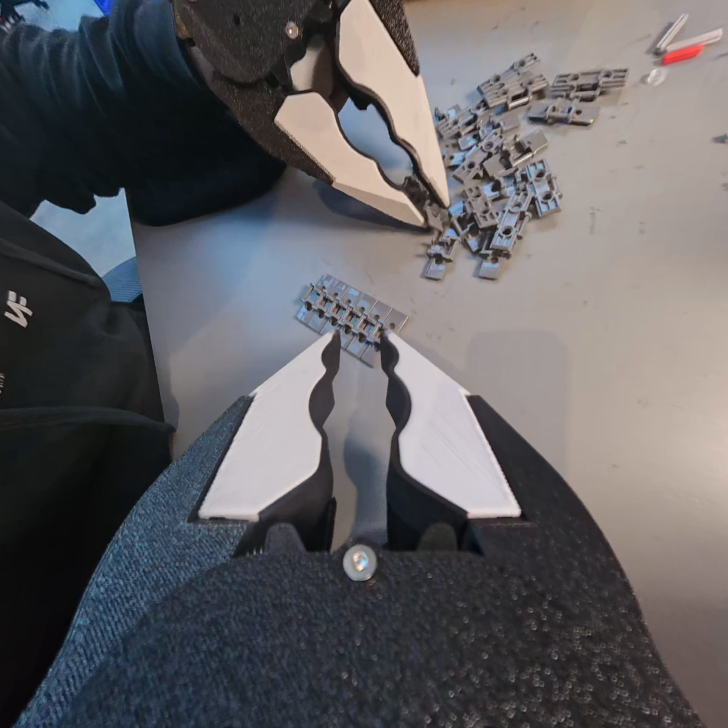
How far is the spot at pixel (160, 78) located from the spot at pixel (613, 157), in cm? Digits only.
=> 30.0
Can you tell how far the spot at pixel (400, 128) is from the camera, in cm? Digits only.
=> 16.3
How far is the spot at pixel (64, 215) located from the spot at pixel (528, 510), in cm? Digits only.
=> 107.5
